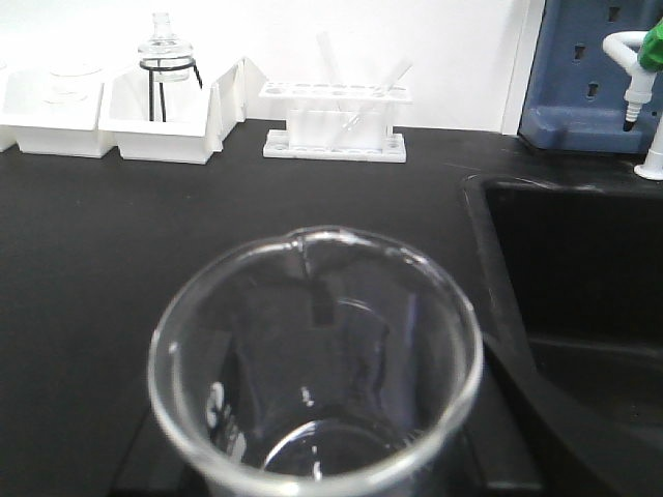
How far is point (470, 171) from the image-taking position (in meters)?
0.75

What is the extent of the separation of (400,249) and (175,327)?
52 millimetres

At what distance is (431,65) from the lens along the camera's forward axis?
2.781 ft

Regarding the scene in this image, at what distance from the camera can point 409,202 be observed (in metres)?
0.67

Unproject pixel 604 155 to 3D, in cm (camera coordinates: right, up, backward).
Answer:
(41.0, 11.1, -77.7)

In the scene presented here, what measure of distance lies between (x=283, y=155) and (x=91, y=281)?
352mm

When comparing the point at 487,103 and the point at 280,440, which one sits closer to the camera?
the point at 280,440

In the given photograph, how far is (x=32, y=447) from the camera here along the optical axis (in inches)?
13.99

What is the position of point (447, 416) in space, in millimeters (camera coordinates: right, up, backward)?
(20, -32, -88)

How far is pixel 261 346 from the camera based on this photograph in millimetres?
126

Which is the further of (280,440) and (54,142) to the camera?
(54,142)

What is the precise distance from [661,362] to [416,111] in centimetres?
55.1

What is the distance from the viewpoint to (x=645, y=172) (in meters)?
0.73

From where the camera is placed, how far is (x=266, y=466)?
0.12 m

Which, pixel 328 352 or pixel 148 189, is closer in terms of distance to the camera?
pixel 328 352

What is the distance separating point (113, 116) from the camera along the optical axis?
2.414ft

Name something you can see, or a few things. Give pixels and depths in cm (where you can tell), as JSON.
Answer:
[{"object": "black benchtop", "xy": [105, 260], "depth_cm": 54.8}, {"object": "black sink", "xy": [580, 269], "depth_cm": 75.5}, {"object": "blue panel", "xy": [585, 72], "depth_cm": 79.6}, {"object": "beaker", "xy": [316, 362]}, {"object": "test-tube rack", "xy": [334, 118], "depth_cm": 77.1}]

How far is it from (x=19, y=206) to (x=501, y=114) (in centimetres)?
73.2
